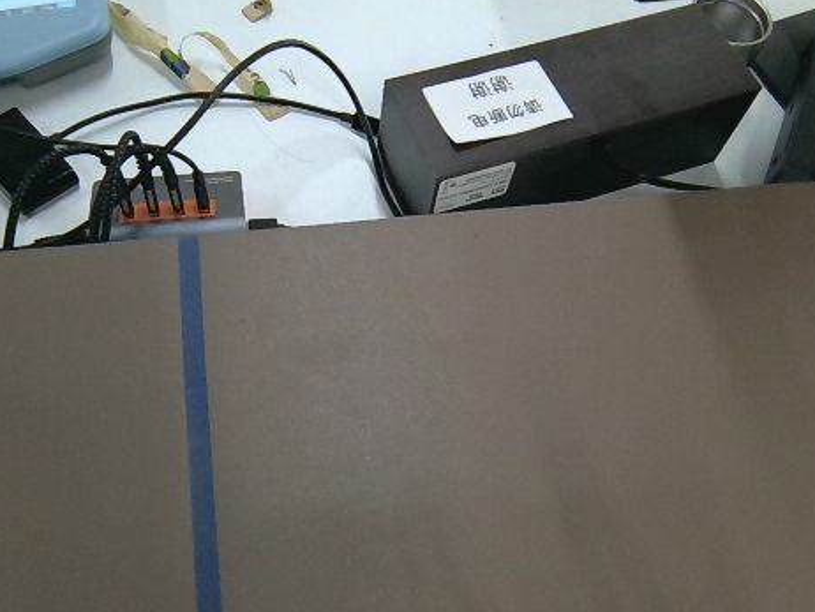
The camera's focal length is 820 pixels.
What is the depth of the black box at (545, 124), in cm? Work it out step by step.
True size ≈ 23.6 cm
Edges: (389, 163), (750, 74)
Size in the image = √((750 − 389)² + (163 − 74)²) = 372 px
Distance from the camera = focal length × true size / size in the image = 820 × 23.6 / 372 = 52.0 cm
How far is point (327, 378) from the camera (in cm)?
37.3
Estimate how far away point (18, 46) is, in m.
0.54
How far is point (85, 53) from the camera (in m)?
0.56
